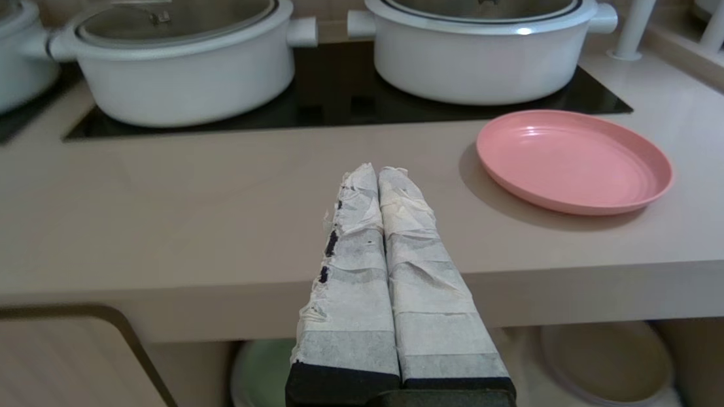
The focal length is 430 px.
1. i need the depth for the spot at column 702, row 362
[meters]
0.703
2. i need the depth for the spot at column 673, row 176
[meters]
0.434
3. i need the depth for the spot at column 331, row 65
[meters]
0.753
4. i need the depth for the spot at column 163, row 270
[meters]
0.388
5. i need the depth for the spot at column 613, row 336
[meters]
0.780
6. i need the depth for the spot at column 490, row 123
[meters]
0.533
